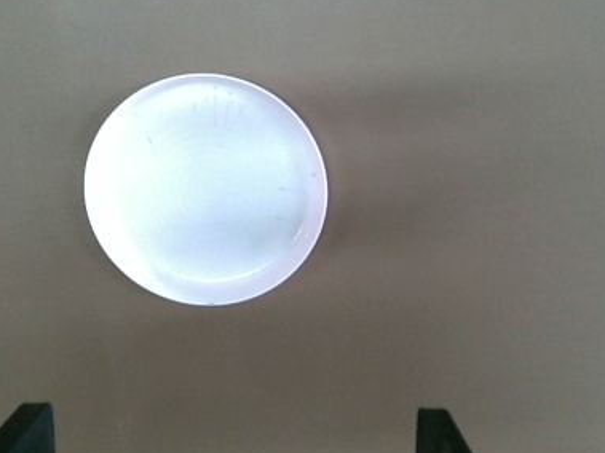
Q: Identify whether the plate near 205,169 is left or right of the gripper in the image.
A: left
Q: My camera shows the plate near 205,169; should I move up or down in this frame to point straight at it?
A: up
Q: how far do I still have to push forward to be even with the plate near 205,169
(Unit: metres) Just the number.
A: 0.328
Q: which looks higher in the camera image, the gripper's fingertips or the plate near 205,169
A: the plate near 205,169
